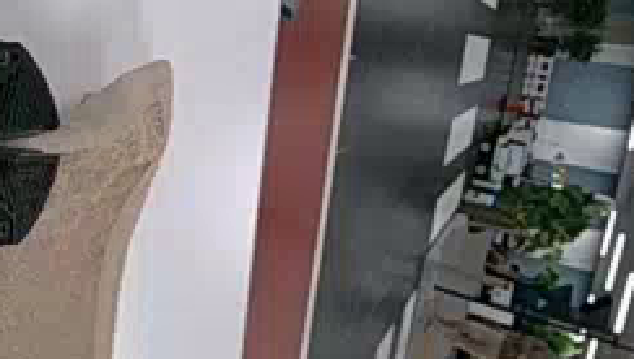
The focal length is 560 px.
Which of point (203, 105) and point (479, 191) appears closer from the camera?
point (203, 105)

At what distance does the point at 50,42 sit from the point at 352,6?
9.388ft

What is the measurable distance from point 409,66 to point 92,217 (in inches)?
164.82

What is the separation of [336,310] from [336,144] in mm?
1346

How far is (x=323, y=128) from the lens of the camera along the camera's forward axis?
3011 millimetres

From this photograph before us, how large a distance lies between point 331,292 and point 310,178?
1.078 meters

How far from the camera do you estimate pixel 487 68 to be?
823.8 centimetres

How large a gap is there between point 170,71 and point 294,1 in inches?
69.21

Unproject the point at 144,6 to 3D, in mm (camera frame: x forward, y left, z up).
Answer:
(287, 92, 93)

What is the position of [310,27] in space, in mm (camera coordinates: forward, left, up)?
(2552, 34, 697)

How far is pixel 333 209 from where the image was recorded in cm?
345.3

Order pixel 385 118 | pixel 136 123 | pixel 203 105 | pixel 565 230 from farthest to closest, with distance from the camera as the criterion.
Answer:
pixel 565 230 > pixel 385 118 > pixel 203 105 > pixel 136 123

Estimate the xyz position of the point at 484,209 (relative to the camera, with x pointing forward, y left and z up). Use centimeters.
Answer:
(867.5, -242.6, -42.1)

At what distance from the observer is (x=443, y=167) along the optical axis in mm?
6565

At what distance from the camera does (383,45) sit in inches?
141.87

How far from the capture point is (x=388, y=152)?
430.9 cm

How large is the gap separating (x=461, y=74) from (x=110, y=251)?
21.387ft

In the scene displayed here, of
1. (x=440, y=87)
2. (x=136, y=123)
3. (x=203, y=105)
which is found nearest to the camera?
(x=136, y=123)

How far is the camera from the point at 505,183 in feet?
30.712

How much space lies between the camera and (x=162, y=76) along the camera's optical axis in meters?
0.298

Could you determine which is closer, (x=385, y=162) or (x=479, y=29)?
(x=385, y=162)

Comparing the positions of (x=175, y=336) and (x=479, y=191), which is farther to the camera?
(x=479, y=191)

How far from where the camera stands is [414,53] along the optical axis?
4.370 meters
